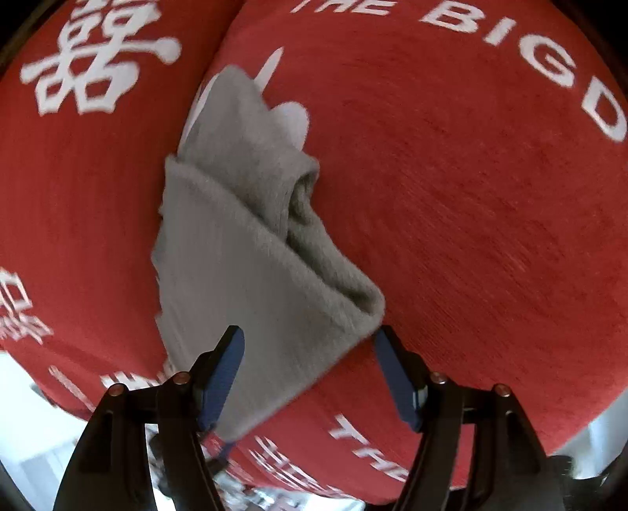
Prompt: In this picture, how far from the camera is the spot at pixel (x=286, y=58)? Use a full sentence.
Response: The picture puts the spot at pixel (x=286, y=58) at a depth of 12.4 centimeters.

Prompt: Estimate the true distance between the spot at pixel (x=286, y=58) and the spot at pixel (x=264, y=155). Use a full sentence.
Response: The 3D distance between the spot at pixel (x=286, y=58) and the spot at pixel (x=264, y=155) comes to 8.3 centimeters.

Prompt: What's the distance to the spot at pixel (x=370, y=411) from the camera position? Use a full sentence.
Response: The range from the camera to the spot at pixel (x=370, y=411) is 12.6 centimeters.

Prompt: Is the spot at pixel (x=258, y=68) more in the foreground than the spot at pixel (x=435, y=311)? Reply YES or NO.
Response: NO

Prompt: Judging from the image, how far is the spot at pixel (x=458, y=151) from the spot at pixel (x=258, y=68)? Use a full sentence.
Response: The vector from the spot at pixel (x=458, y=151) to the spot at pixel (x=258, y=68) has a length of 16.6 centimeters.

Prompt: How much is the distance from the spot at pixel (x=244, y=448) to the spot at pixel (x=370, y=411)? Use a full sentence.
Response: A string stretched from the spot at pixel (x=244, y=448) to the spot at pixel (x=370, y=411) would measure 34.2 centimeters.

Prompt: does the spot at pixel (x=264, y=155) exceed 21 centimeters in distance from the camera
Reply YES or NO.
Response: NO

